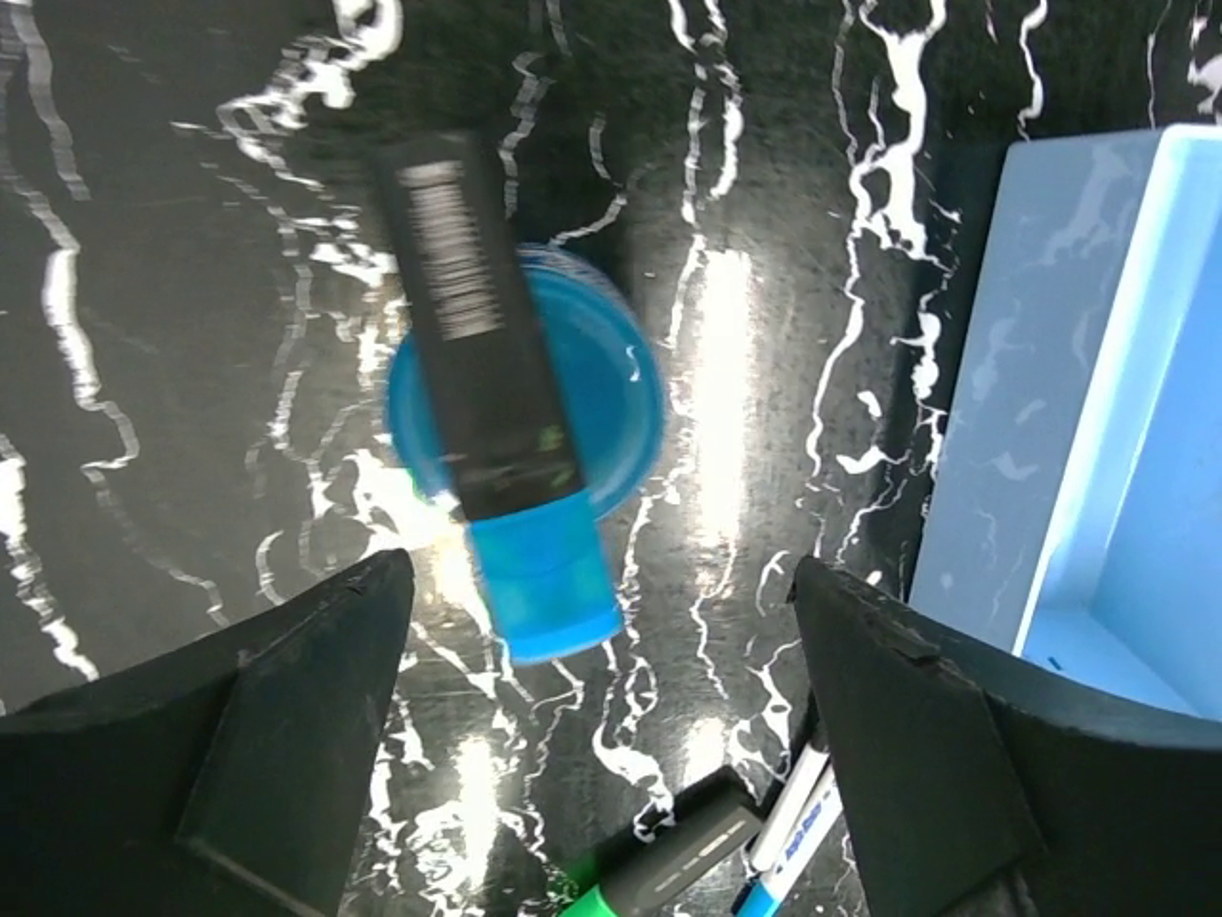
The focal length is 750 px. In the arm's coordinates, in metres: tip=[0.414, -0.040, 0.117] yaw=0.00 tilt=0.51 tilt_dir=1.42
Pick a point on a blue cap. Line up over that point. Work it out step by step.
Blue cap: pixel (548, 591)
Spot straight below the gripper: (601, 547)
Offset right in the picture ≈ -0.011 m
Offset up in the picture ≈ -0.008 m
Picture right, in the arm's axes = (cos(yaw), sin(yaw)) = (cos(0.00), sin(0.00)) = (1.000, 0.000)
Picture up, in the arm's axes = (-sin(yaw), cos(yaw)) = (0.000, 1.000)
Move = offset right * picture right + offset up * picture up = -0.011 * (1.000, 0.000) + (-0.008) * (0.000, 1.000) = (-0.011, -0.008) m
New position = tip + move = (0.414, -0.040) + (-0.011, -0.008) = (0.403, -0.048) m
Length of the move = sqrt((-0.011)^2 + (-0.008)^2) = 0.014 m
Already lined up (within 0.02 m)? 0.014 < 0.02, so yes
